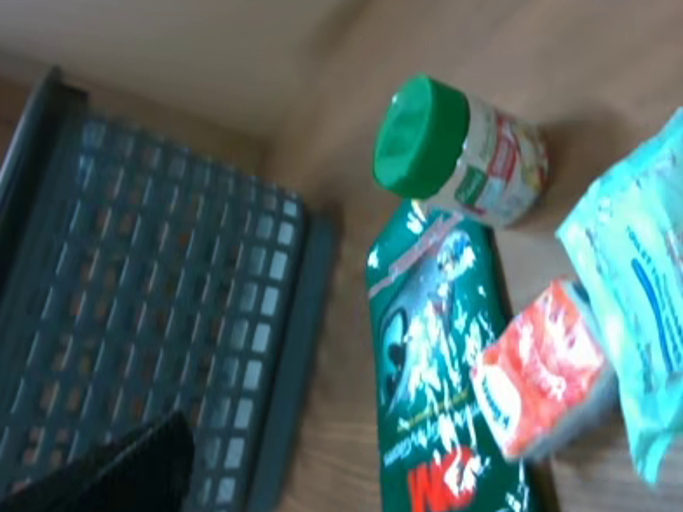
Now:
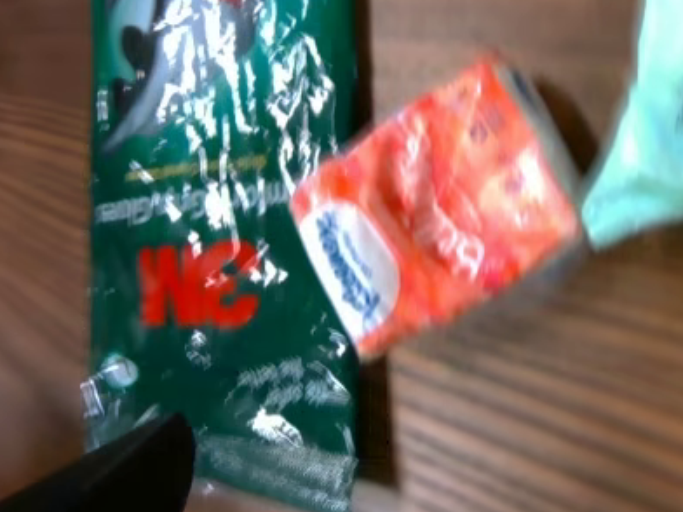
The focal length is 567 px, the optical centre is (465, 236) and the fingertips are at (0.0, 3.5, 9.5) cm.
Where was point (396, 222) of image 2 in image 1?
[518, 375]
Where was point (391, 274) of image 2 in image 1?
[516, 403]
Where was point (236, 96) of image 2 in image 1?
[447, 361]
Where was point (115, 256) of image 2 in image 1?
[395, 484]
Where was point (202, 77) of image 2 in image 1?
[430, 356]
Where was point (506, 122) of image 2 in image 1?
[566, 309]
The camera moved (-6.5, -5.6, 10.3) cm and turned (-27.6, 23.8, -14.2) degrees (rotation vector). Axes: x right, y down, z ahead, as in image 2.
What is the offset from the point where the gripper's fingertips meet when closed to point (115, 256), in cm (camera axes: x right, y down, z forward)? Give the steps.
Same point in image 1: (395, 484)
Lens distortion: small
With the camera's turn undone = (395, 484) rotated by (27.6, -23.8, 14.2) degrees = (110, 153)
Parallax in y = 153 − 256 = -103 px
Pixels from centre = 153 − 236 = -83 px
Depth = (focal length × move down − pixels from centre × move ahead) / parallax = (567 × (-5.6) − (-83) × 10.3) / (-103) = (-3175.2 − (-854.9)) / (-103) = -2320.3 / (-103) = 22.5 cm
Right of the camera = (x − centre x) × depth / focal length = (115 − 465) × 22.5 / 567 = -13.9 cm
Down from the camera = (y − centre y) × depth / focal length = (256 − 236) × 22.5 / 567 = 0.8 cm
Offset = (right, down, depth) − fingertips = (-13.9, 0.8, 22.5) − (0.0, 3.5, 9.5) = (-13.9, -2.7, 13.0) cm
Between the fingers? no
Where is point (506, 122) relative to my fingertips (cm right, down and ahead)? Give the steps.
Same point in image 1: (566, 309)
Lens distortion: small
With the camera's turn undone = (566, 309) rotated by (27.6, -23.8, 14.2) degrees = (338, 17)
Parallax in x = 338 − 506 = -168 px
Pixels from centre = 338 − 465 = -127 px
Depth = (focal length × move right − pixels from centre × move ahead) / parallax = (567 × (-6.5) − (-127) × 10.3) / (-168) = (-3685.5 − (-1308.1)) / (-168) = -2377.4 / (-168) = 14.2 cm
Right of the camera = (x − centre x) × depth / focal length = (506 − 465) × 14.2 / 567 = 1.0 cm
Down from the camera = (y − centre y) × depth / focal length = (122 − 236) × 14.2 / 567 = -2.9 cm
Offset = (right, down, depth) − fingertips = (1.0, -2.9, 14.2) − (0.0, 3.5, 9.5) = (1.0, -6.4, 4.7) cm
Between the fingers? no
